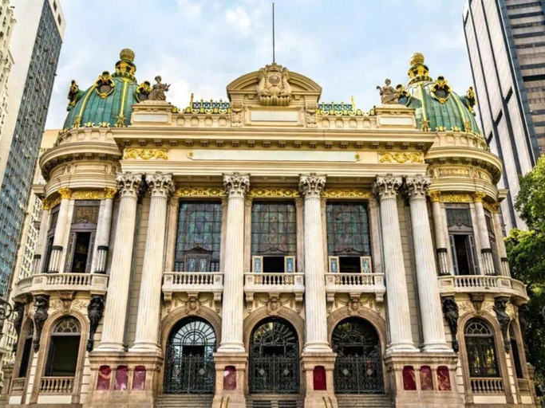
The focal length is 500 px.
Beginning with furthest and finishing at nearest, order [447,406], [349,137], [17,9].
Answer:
[17,9]
[349,137]
[447,406]

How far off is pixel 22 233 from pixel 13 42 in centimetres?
2953

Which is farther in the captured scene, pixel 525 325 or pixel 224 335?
pixel 525 325

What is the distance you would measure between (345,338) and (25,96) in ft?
230

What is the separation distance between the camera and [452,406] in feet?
73.7

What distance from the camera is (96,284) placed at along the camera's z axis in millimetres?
25550

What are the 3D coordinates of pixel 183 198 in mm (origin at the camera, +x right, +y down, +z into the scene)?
(-4986, -338, 27936)

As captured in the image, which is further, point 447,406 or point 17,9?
point 17,9

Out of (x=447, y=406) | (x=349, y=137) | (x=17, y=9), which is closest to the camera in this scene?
(x=447, y=406)

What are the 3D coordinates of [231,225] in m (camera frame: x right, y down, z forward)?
(-2.12, 1.10, 25.82)

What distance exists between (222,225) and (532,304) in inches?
827

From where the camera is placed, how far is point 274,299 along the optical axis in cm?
2534

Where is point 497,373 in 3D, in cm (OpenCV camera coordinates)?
(1146, 864, 2513)

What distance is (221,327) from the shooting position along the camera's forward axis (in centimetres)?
2488

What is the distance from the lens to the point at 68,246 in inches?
1074

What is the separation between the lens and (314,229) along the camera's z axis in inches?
1018

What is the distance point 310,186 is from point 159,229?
8237mm

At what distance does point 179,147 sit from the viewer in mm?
27312

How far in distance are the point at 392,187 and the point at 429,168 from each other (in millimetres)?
3859

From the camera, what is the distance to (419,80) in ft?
114

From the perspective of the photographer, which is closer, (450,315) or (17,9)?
(450,315)

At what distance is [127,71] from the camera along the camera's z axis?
113 feet

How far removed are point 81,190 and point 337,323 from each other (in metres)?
16.0
